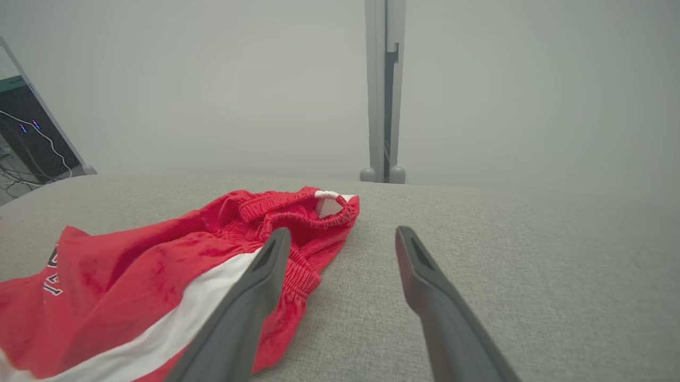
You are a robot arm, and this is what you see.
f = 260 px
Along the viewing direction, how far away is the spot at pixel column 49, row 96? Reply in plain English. From where the picture was taken, the spot at pixel column 49, row 96 is about 744 mm away.
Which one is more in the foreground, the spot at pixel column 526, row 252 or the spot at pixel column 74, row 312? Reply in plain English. For the spot at pixel column 526, row 252 versus the spot at pixel column 74, row 312, closer to the camera is the spot at pixel column 74, row 312.
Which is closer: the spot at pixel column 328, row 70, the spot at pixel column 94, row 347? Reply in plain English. When the spot at pixel column 328, row 70 and the spot at pixel column 94, row 347 are compared by distance to the camera, the closer is the spot at pixel column 94, row 347.
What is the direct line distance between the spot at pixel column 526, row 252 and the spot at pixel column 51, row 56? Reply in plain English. The distance separating the spot at pixel column 526, row 252 and the spot at pixel column 51, row 56 is roughly 1133 mm.
